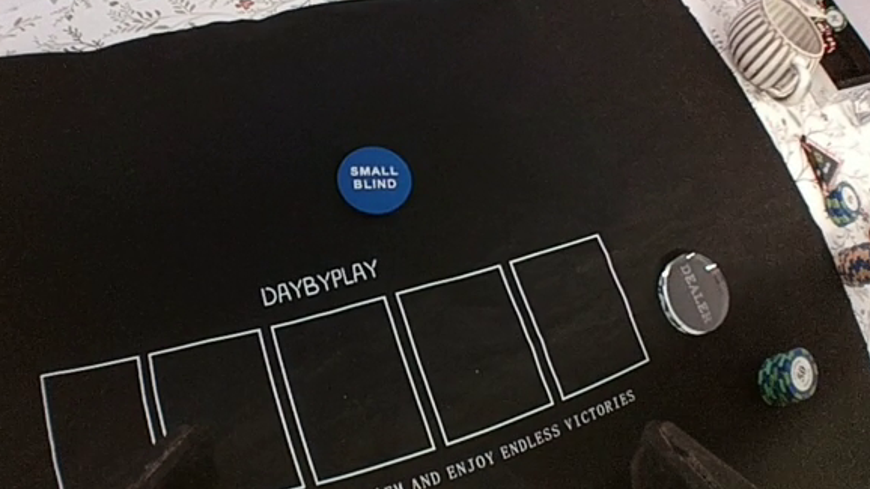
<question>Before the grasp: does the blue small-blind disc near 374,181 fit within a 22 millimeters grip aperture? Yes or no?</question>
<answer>no</answer>
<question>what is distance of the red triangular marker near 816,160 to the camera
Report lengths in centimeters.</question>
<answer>The red triangular marker near 816,160 sits about 42.1 centimeters away.</answer>
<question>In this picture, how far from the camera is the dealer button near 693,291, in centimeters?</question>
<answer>33.5 centimeters, roughly.</answer>
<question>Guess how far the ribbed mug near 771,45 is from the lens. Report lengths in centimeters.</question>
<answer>Looks like 39.9 centimeters.</answer>
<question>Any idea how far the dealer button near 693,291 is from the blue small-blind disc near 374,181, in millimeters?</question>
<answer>It's about 242 millimeters.</answer>
